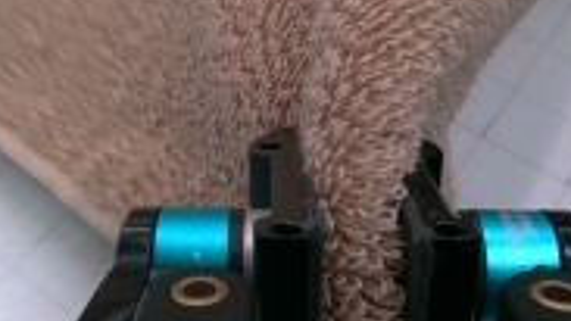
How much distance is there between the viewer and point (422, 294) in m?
0.08

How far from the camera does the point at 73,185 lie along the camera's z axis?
0.507ft

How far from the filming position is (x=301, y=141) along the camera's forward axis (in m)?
0.11

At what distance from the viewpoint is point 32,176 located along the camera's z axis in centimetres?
17.0

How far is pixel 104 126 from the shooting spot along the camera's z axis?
0.540 ft

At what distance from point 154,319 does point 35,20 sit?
0.14m

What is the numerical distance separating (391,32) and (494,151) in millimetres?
74

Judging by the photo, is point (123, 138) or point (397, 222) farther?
point (123, 138)

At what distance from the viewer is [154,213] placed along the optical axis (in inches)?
3.43

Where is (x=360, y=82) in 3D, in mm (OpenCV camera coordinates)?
(12, -12, 108)

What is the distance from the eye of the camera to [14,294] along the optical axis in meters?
0.15

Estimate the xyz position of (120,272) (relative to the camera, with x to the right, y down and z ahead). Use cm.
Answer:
(-2.0, 1.4, 8.2)

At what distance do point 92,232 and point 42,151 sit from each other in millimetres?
23

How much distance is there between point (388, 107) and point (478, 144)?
82 millimetres

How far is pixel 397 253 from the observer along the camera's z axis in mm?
91

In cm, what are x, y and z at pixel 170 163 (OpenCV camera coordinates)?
(-2.7, 0.1, 15.6)

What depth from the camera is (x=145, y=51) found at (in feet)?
0.56

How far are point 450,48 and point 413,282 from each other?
5.0 centimetres

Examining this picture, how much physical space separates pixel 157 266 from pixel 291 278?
1.7 cm
